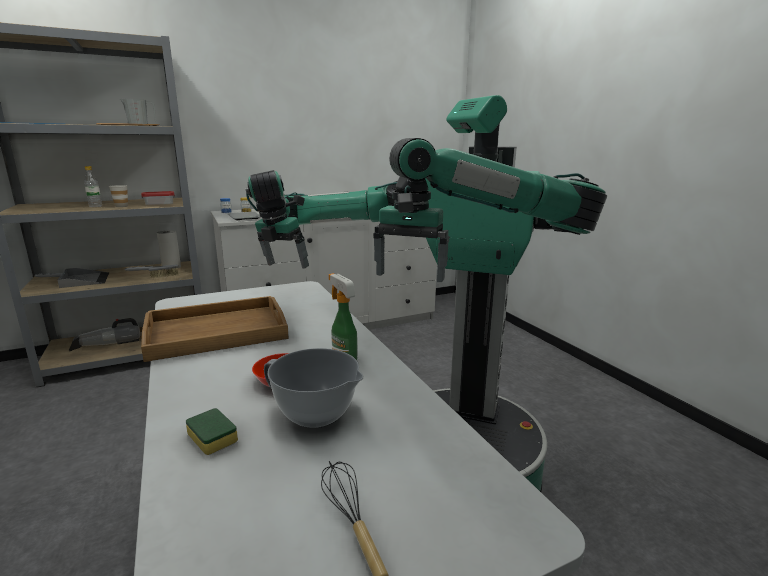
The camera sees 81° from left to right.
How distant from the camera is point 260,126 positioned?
2990 mm

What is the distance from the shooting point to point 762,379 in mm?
1927

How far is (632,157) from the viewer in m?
2.342

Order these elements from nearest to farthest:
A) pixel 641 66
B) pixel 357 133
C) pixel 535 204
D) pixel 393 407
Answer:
pixel 535 204
pixel 393 407
pixel 641 66
pixel 357 133

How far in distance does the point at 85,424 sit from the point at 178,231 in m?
1.317

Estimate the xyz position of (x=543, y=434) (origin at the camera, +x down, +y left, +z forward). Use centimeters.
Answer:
(54.5, -59.4, 166.2)

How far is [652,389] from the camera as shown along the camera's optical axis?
2.390 meters

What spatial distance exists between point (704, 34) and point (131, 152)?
10.044 ft

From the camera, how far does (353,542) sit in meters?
0.648

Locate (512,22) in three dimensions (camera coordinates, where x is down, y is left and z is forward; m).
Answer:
(-1.783, -0.863, 2.999)

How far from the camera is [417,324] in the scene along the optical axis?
334.9 centimetres

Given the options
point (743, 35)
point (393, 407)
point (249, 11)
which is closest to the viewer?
point (393, 407)

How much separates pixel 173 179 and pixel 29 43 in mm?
945

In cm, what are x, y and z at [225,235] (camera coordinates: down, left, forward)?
(-30.7, 92.7, 261.3)

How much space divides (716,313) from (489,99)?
1643 millimetres

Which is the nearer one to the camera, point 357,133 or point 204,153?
point 204,153

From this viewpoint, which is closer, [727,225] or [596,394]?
[727,225]

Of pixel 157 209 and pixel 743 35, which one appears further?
pixel 157 209

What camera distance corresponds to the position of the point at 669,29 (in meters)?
2.095

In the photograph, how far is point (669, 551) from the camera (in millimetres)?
1501

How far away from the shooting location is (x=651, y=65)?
2.192m

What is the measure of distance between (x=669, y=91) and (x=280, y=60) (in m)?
2.258

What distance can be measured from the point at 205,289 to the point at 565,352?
2.487m
